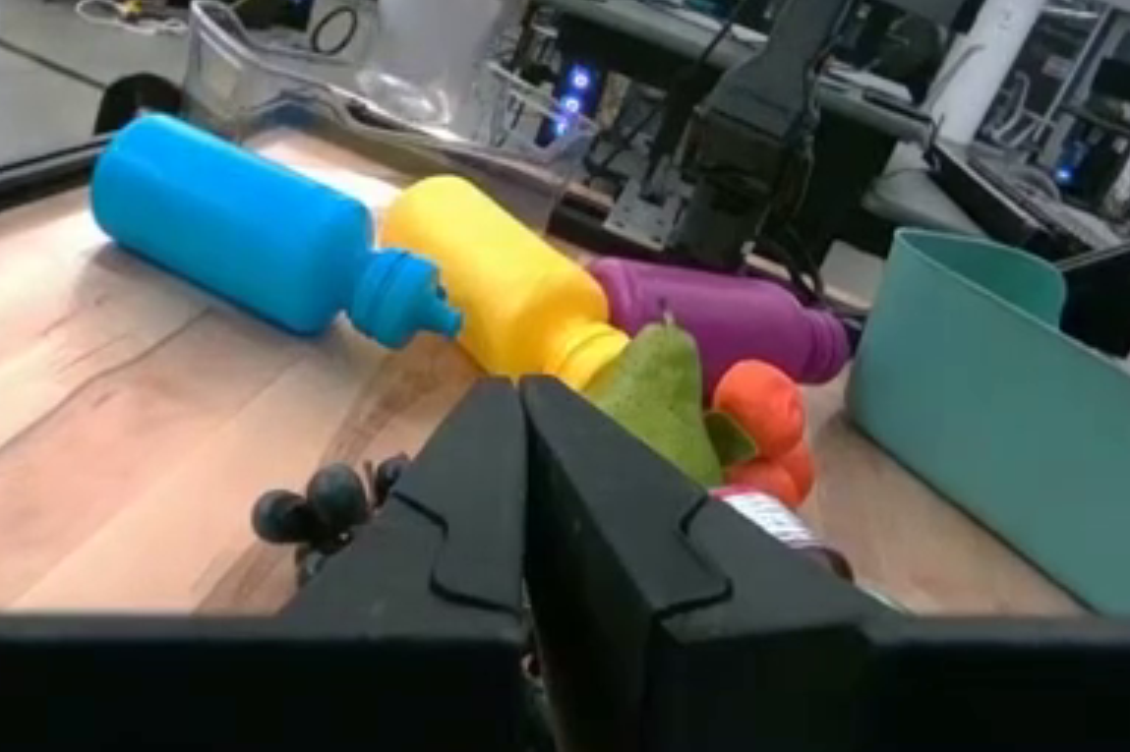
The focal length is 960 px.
Q: To widen the gap between the blue bottle located at x=237, y=222 and the yellow bottle located at x=526, y=296 by moving only the yellow bottle located at x=526, y=296, should it be shoved left or right in the image?
A: right
Q: If a plate must go to the right of both the blue bottle located at x=237, y=222 and the yellow bottle located at x=526, y=296 in the image, which one must it go beside, the blue bottle located at x=237, y=222 or the yellow bottle located at x=526, y=296?
A: the yellow bottle
